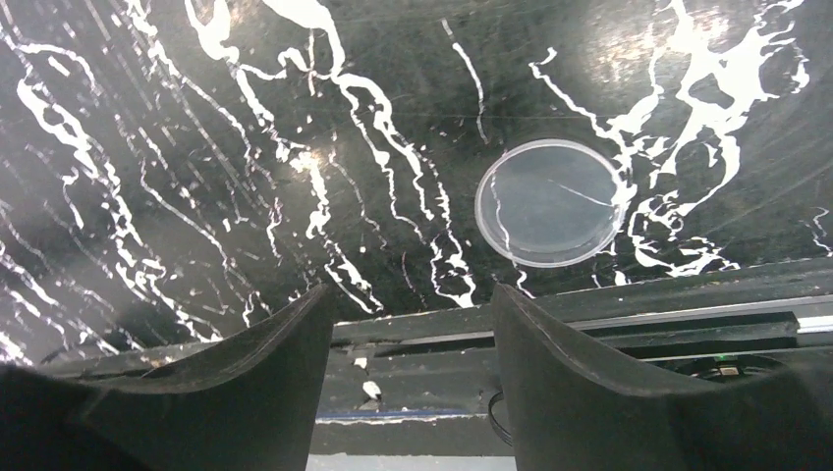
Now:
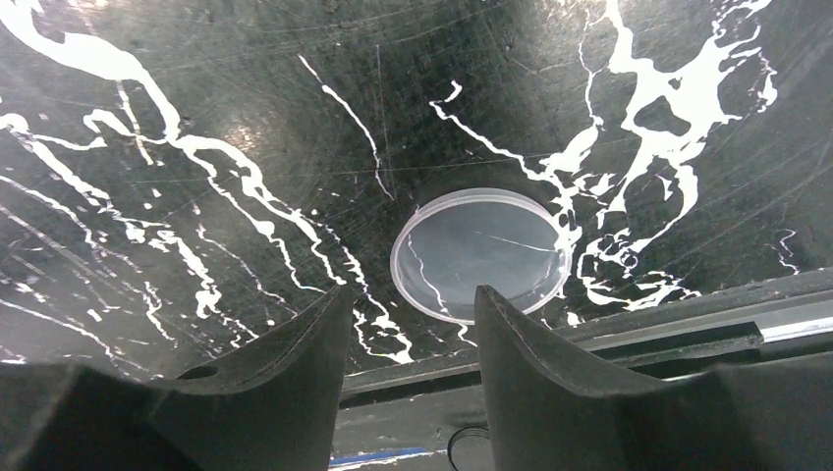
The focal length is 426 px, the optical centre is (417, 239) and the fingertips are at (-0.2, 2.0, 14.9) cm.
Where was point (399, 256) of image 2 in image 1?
[482, 196]
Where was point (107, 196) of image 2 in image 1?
[273, 119]
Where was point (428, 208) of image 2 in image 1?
[513, 153]
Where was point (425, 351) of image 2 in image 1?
[486, 297]
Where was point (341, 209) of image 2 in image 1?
[445, 147]
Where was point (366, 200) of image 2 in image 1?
[466, 141]
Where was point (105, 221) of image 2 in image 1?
[264, 139]
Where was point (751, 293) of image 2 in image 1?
[791, 285]
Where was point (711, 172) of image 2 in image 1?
[751, 144]
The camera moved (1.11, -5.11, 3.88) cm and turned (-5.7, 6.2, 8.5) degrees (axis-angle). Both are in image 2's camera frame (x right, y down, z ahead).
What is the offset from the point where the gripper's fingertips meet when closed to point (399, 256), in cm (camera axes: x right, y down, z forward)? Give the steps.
Match in image 1: (482, 196)
Lens distortion: small
With the camera's turn undone = (482, 196) rotated by (5.7, -6.2, -8.5) degrees = (426, 148)
Shift in y = 148 − 256 = -108 px
Pixels from centre = 148 − 239 = -91 px
Depth = (focal length × move down − pixels from centre × move ahead) / shift = (426 × (-5.11) − (-91) × 3.88) / (-108) = (-2176.86 − (-353.08)) / (-108) = -1823.78 / (-108) = 16.9 cm
Right of the camera = (x − centre x) × depth / focal length = (399 − 417) × 16.9 / 426 = -0.7 cm
Down from the camera = (y − centre y) × depth / focal length = (256 − 239) × 16.9 / 426 = 0.7 cm
Offset = (right, down, depth) − fingertips = (-0.7, 0.7, 16.9) − (-0.2, 2.0, 14.9) = (-0.5, -1.3, 2.0) cm
Would the fingertips close on that exact spot? no
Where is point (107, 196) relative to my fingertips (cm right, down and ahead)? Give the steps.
Match in image 1: (273, 119)
Lens distortion: small
With the camera's turn undone = (273, 119) rotated by (5.7, -6.2, -8.5) degrees = (193, 93)
Shift in y = 93 − 196 = -103 px
Pixels from centre = 93 − 239 = -146 px
Depth = (focal length × move down − pixels from centre × move ahead) / shift = (426 × (-5.11) − (-146) × 3.88) / (-103) = (-2176.86 − (-566.48)) / (-103) = -1610.38 / (-103) = 15.6 cm
Right of the camera ≈ -11.5 cm
Down from the camera ≈ -1.6 cm
Offset = (right, down, depth) − fingertips = (-11.5, -1.6, 15.6) − (-0.2, 2.0, 14.9) = (-11.3, -3.6, 0.7) cm
Would the fingertips close on that exact spot? no
